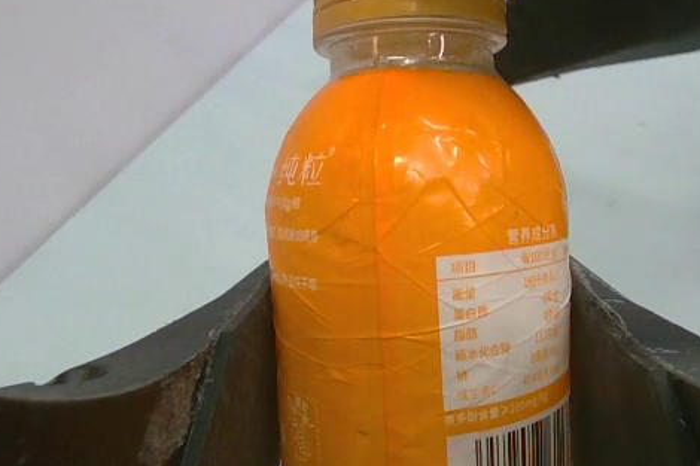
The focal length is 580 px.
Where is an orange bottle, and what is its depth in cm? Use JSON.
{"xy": [401, 285], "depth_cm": 9.6}
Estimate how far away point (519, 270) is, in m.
0.101
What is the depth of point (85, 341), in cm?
54.5
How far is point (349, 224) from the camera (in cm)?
9.7
